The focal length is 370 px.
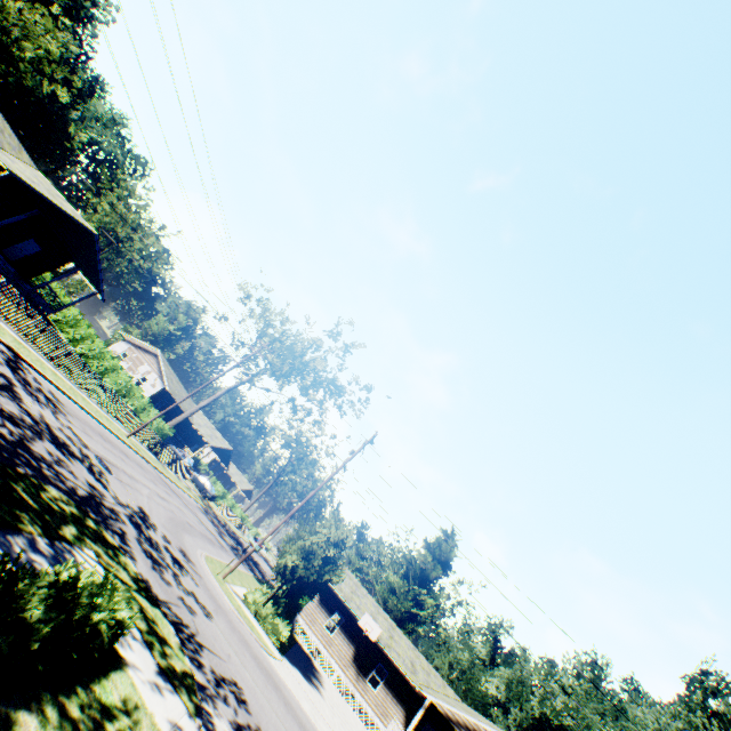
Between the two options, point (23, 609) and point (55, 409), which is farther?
point (55, 409)

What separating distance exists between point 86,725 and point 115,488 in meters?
10.8

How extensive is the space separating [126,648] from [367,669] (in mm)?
29605

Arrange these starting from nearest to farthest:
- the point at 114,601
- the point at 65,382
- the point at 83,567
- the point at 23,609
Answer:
the point at 23,609
the point at 114,601
the point at 83,567
the point at 65,382

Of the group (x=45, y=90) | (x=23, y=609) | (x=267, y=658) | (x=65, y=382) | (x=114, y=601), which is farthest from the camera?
(x=45, y=90)

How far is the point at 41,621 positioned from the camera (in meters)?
4.50

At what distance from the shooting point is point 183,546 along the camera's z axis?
17.0 metres

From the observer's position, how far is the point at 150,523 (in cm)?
1470

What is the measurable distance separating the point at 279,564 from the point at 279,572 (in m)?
1.29

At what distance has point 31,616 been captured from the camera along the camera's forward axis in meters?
4.42

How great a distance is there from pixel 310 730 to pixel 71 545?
41.4 feet

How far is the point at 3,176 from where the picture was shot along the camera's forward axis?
2194 centimetres

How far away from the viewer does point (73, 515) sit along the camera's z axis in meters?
8.73

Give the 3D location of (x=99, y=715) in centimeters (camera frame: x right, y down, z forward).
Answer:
(-377, 496, 518)

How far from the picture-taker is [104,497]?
39.4 feet

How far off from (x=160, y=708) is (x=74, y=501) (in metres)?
5.50

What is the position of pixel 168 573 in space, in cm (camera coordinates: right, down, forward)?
(-662, 701, 1229)

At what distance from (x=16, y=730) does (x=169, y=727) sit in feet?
10.4

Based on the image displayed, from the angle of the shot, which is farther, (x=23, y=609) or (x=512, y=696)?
(x=512, y=696)

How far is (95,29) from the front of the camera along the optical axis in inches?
2382

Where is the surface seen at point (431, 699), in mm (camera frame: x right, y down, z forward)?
(4408, 22423, 24531)

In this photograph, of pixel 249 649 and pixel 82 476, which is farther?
pixel 249 649

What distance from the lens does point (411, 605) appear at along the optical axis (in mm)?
41500
